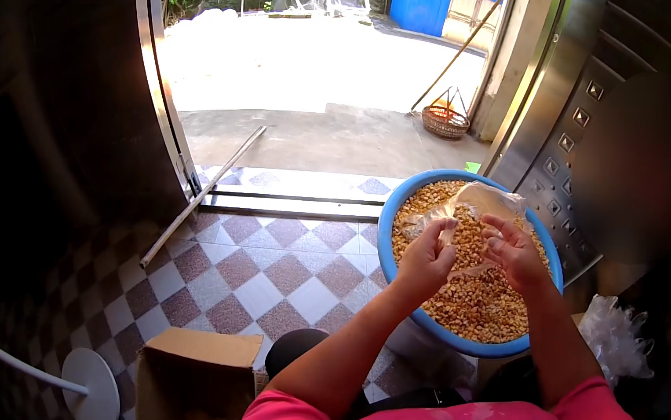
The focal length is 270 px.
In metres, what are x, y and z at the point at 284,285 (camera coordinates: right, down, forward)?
(-0.183, 0.268, 0.928)

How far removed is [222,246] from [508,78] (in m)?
2.188

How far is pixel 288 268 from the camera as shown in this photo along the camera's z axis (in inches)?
38.37

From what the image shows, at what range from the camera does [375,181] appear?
149.8 centimetres

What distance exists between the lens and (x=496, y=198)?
17.15 inches

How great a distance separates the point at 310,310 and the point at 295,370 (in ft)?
1.930

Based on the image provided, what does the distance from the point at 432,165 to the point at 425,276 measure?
5.158 ft

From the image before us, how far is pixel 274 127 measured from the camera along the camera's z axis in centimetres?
201.5

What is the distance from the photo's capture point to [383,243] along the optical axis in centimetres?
47.5

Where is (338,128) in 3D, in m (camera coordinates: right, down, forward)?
(0.017, -0.617, 1.999)

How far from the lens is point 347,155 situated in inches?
67.73

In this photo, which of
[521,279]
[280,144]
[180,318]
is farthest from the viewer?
[280,144]

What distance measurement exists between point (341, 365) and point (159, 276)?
2.999 feet

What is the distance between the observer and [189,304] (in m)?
0.824

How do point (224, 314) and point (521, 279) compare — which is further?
point (224, 314)

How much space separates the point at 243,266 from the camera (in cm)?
95.3

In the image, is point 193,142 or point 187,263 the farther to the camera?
point 193,142

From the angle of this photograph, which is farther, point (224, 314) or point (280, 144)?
point (280, 144)

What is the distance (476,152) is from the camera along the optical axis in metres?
1.954

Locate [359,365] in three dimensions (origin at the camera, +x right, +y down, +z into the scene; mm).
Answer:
(28, 200, 305)

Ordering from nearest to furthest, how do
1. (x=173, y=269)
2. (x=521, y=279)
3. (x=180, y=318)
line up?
(x=521, y=279)
(x=180, y=318)
(x=173, y=269)

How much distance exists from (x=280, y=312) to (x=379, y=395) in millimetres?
432

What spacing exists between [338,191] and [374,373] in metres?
0.843
